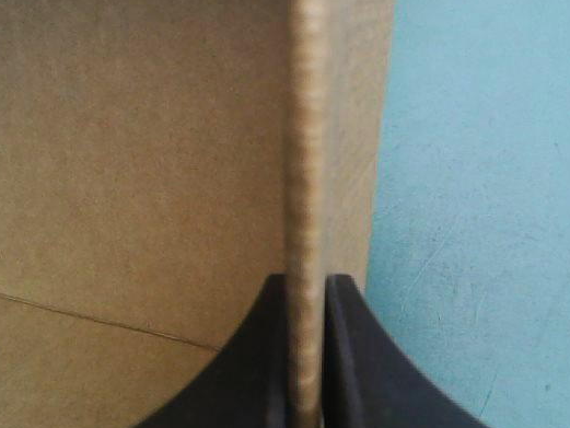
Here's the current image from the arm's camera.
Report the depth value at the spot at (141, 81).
approx. 18.0 cm
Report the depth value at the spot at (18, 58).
approx. 18.4 cm
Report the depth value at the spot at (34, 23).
approx. 17.8 cm
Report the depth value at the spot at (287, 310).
approx. 10.2 cm
